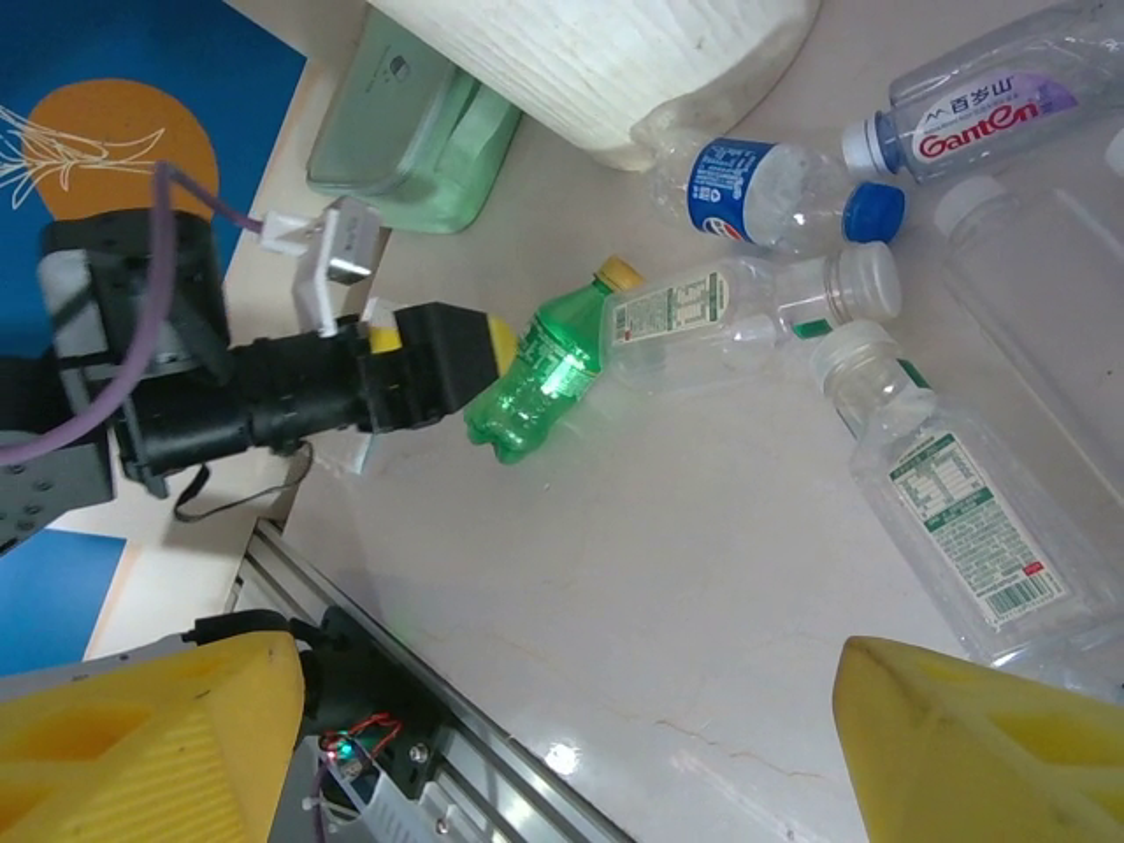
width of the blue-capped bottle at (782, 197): 54 mm
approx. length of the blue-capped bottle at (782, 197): 151 mm
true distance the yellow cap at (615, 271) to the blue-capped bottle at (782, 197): 117 mm
